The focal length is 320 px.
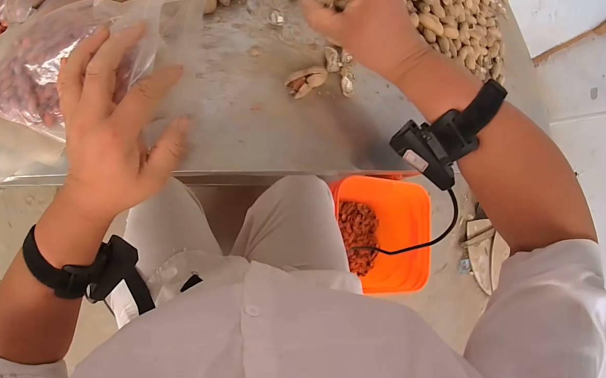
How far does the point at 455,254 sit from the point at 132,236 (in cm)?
134.2

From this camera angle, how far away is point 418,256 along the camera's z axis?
0.88m

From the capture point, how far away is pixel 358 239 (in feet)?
3.52

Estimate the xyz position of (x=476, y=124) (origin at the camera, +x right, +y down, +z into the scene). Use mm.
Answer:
(134, -49, 213)

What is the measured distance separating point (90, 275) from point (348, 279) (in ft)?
1.25

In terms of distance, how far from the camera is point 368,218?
3.660 feet

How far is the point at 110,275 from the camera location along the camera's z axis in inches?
9.97

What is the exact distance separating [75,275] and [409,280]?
89.2cm

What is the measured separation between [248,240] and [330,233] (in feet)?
0.52

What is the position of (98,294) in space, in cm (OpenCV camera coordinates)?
(-20.3, 10.7, 25.6)

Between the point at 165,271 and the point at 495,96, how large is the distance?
0.48m

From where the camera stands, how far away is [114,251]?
251 mm

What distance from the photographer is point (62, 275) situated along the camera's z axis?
0.19m

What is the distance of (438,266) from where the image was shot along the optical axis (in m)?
1.29

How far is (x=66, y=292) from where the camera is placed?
0.659ft

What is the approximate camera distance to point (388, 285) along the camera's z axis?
3.113ft

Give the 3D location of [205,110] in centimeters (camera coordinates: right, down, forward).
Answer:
(-8.8, -7.2, 27.1)

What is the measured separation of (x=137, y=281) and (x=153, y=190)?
29.7 cm
